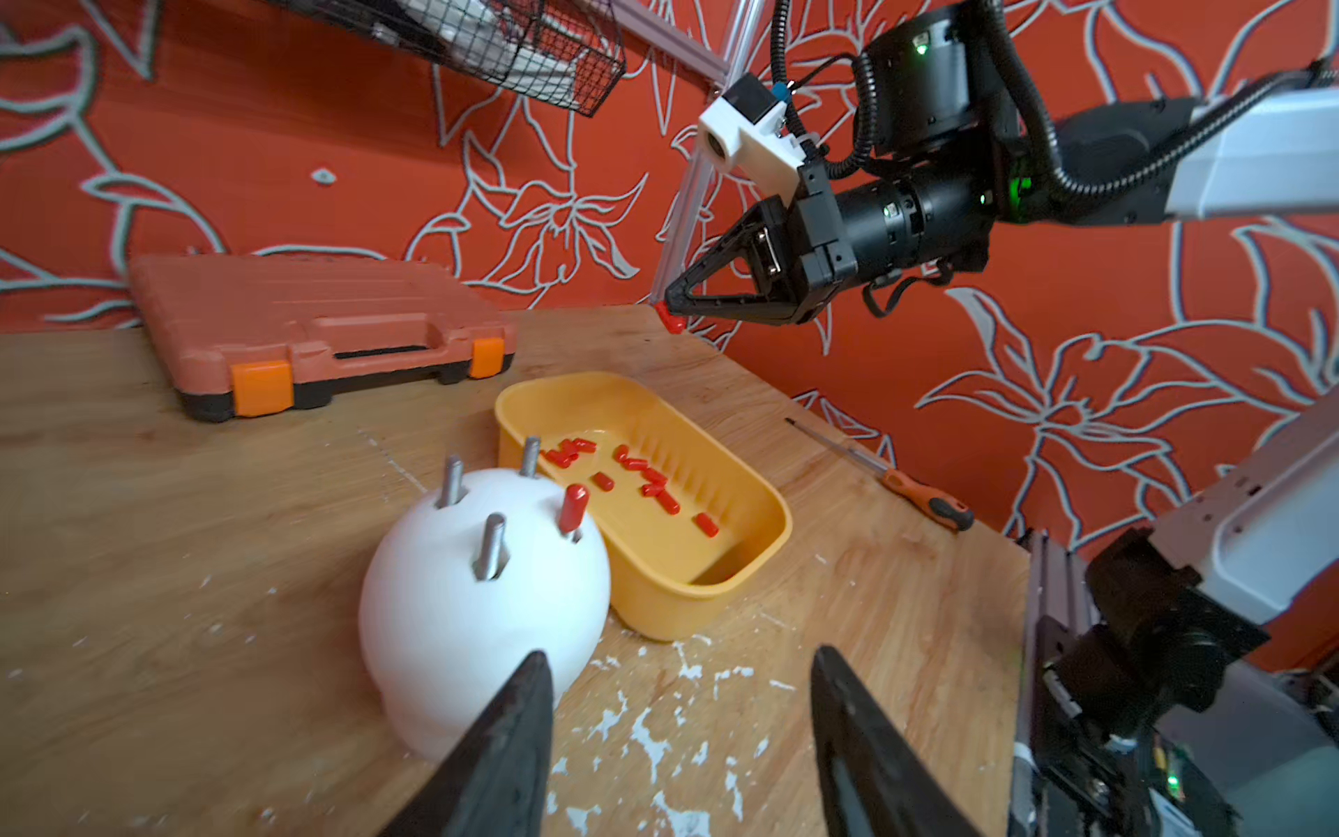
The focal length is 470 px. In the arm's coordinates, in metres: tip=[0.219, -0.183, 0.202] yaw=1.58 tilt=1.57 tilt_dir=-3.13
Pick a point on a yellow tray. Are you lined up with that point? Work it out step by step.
Yellow tray: at (657, 547)
Where the gripper would land if it went straight down: below the picture
Gap right in the picture ≈ 0.040 m
Gap up in the picture ≈ 0.235 m
Picture right, in the arm's axes = (cos(yaw), sin(yaw)) = (cos(1.58), sin(1.58)) = (-0.009, 1.000)
Picture up, in the arm's axes = (-sin(yaw), cos(yaw)) = (-1.000, -0.009)
Move = gap right × picture right + gap up × picture up = 0.040 × (-0.009, 1.000) + 0.235 × (-1.000, -0.009) = (-0.235, 0.038) m
Goal = tip + move = (0.219, -0.183) + (-0.235, 0.038) = (-0.016, -0.145) m
Length of the move = √((-0.235)² + 0.038²) = 0.238 m
Lined up (within 0.02 m)? 0.238 ≥ 0.02, so no
